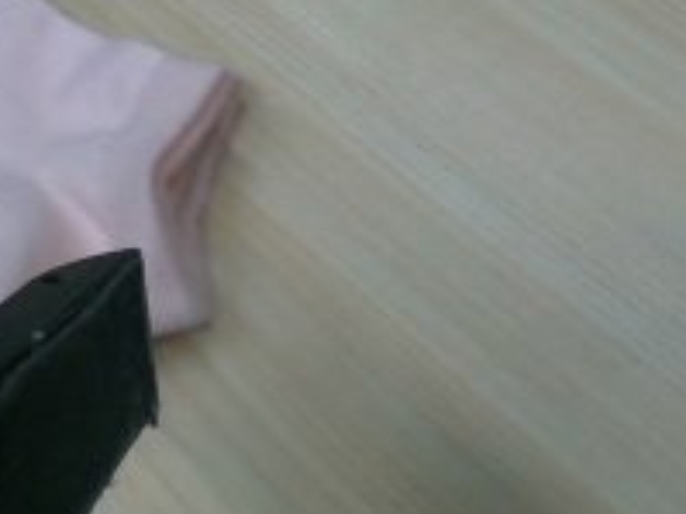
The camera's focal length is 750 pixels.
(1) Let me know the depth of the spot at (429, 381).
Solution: I'd estimate 6.5 inches.
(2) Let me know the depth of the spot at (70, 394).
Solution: I'd estimate 3.0 inches.
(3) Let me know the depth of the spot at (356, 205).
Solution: I'd estimate 7.1 inches.
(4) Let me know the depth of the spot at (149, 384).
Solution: I'd estimate 3.6 inches.
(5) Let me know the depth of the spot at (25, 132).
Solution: I'd estimate 7.6 inches.
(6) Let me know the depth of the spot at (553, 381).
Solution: I'd estimate 6.3 inches.
